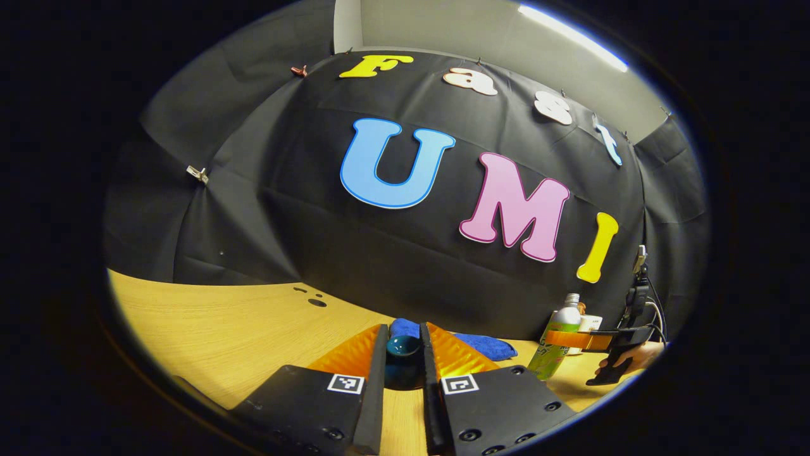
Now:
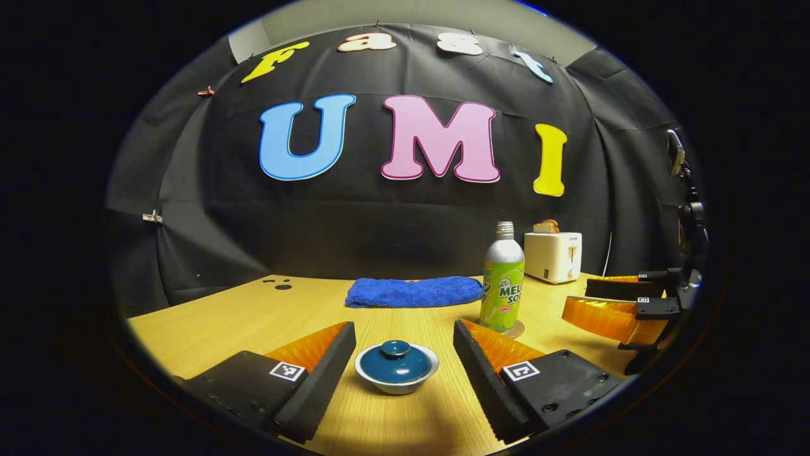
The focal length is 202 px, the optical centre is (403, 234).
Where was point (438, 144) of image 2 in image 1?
[515, 215]
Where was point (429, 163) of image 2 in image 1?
[503, 231]
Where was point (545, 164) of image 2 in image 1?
[593, 252]
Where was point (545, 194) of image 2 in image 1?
[584, 280]
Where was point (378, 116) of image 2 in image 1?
[470, 169]
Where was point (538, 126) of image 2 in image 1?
[599, 215]
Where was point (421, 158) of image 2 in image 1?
[497, 224]
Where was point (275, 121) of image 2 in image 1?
[369, 135]
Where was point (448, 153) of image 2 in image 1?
[522, 227]
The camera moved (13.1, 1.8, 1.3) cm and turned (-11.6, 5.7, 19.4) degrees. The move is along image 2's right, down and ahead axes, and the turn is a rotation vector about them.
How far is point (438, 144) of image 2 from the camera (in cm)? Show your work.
Match in image 1: (515, 215)
Lens distortion: too large to triangulate
Estimated depth ~ 54.9 cm
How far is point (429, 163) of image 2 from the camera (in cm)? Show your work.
Match in image 1: (503, 231)
Lens distortion: too large to triangulate
Estimated depth ~ 55.7 cm
